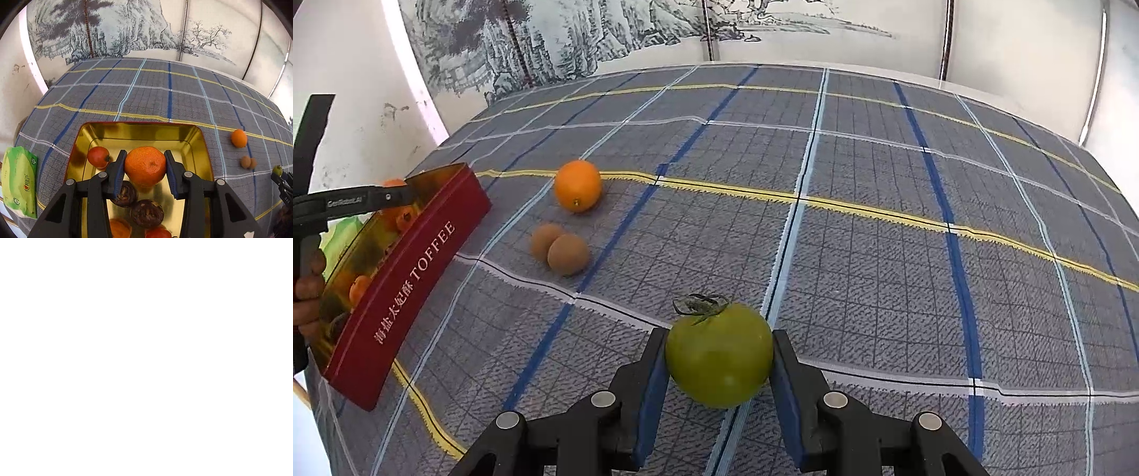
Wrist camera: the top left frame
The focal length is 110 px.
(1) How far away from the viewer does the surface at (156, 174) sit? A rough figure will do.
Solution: About 3 in.
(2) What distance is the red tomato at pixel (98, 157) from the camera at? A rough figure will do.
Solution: About 6 in.
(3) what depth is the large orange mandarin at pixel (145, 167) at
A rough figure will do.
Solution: About 3 in.
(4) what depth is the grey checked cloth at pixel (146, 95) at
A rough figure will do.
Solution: About 10 in.
